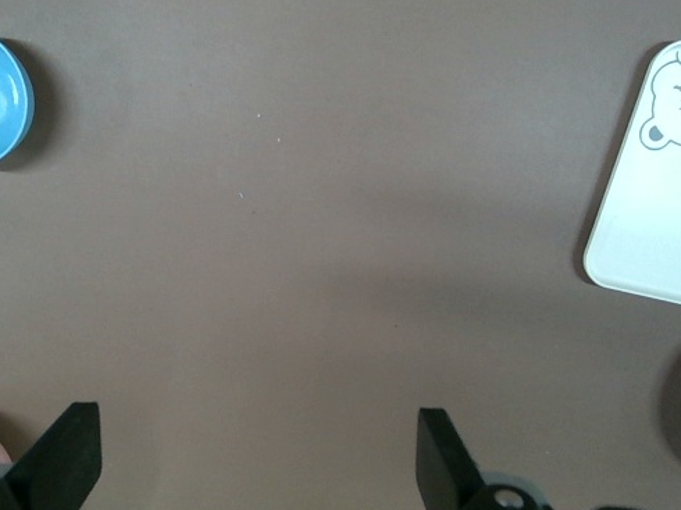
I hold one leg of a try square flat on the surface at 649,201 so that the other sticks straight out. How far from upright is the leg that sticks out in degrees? 1°
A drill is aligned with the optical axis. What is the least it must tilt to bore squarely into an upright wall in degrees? 76°
